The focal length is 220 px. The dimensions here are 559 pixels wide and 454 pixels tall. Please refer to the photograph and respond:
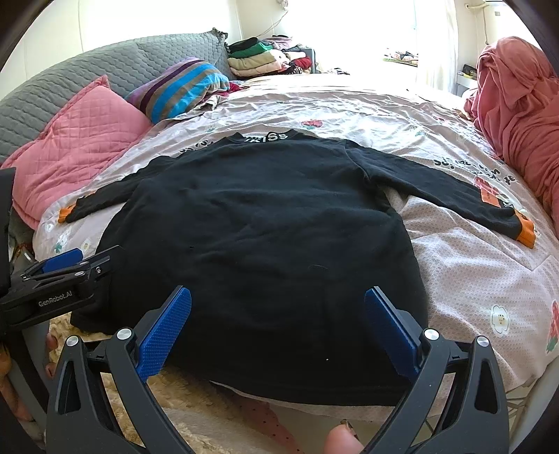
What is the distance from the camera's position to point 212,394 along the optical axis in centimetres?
19.2

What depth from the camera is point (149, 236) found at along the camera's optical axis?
24.4cm

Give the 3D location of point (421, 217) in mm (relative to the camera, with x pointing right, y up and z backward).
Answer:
(177, 15, -221)

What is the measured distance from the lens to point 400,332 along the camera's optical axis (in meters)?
0.069

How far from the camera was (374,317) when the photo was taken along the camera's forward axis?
0.313ft

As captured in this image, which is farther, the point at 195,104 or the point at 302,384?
the point at 195,104

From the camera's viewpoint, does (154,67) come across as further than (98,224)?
Yes

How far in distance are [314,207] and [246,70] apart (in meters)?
1.995

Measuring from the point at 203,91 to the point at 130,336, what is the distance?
3.504 ft

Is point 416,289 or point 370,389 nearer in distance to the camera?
point 370,389

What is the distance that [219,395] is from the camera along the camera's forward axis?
19.8cm

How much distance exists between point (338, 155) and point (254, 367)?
334 millimetres

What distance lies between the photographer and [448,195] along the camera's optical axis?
247 mm

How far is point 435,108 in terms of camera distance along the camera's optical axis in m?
0.568

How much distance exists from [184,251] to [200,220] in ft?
0.175

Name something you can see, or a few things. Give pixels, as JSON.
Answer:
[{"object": "pink blanket", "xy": [517, 115]}]

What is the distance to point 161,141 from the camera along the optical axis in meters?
0.577

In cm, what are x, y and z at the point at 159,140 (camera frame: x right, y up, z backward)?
(-39.4, 29.5, -58.9)
